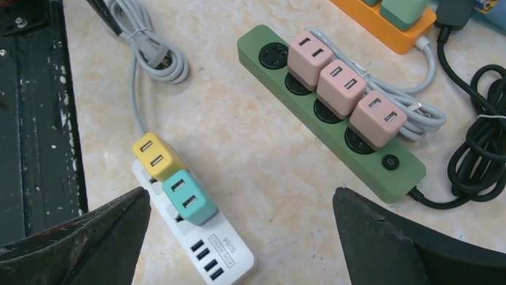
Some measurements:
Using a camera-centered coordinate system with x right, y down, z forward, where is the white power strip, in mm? (-30, 91, 287)
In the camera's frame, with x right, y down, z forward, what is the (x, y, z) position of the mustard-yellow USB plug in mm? (-84, 1, 277)
